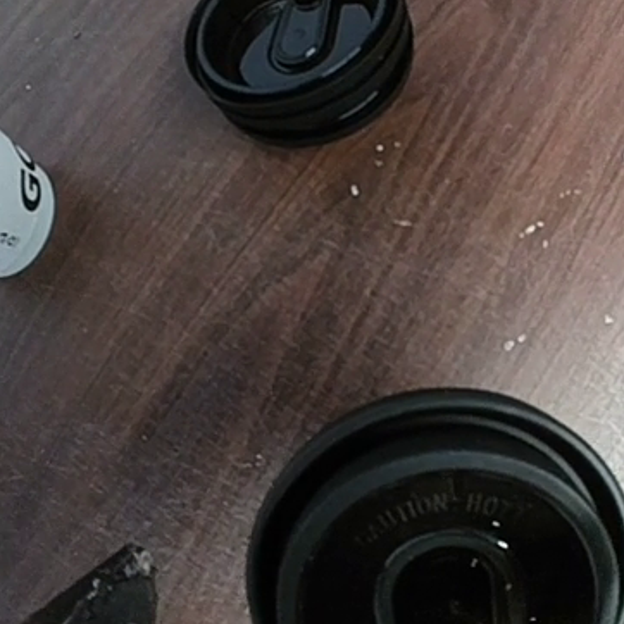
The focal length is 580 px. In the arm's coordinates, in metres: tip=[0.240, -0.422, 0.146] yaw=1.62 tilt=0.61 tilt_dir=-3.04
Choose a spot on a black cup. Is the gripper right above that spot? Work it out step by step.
Black cup: pixel (447, 540)
Where the gripper would land: (399, 571)
Error right in the image ~ 0.009 m
Error up in the image ~ 0.008 m
Image right, in the arm's axes = (cos(yaw), sin(yaw)) = (cos(1.62), sin(1.62)) = (-0.049, 0.999)
Image up, in the arm's axes = (-sin(yaw), cos(yaw)) = (-0.999, -0.049)
Move = error right * image right + error up * image up = 0.009 * (-0.049, 0.999) + 0.008 * (-0.999, -0.049) = (-0.008, 0.009) m
Goal = tip + move = (0.240, -0.422) + (-0.008, 0.009) = (0.232, -0.413) m
Distance to move = sqrt((-0.008)**2 + 0.009**2) = 0.012 m
Lined up (within 0.02 m)? 0.012 < 0.02, so yes
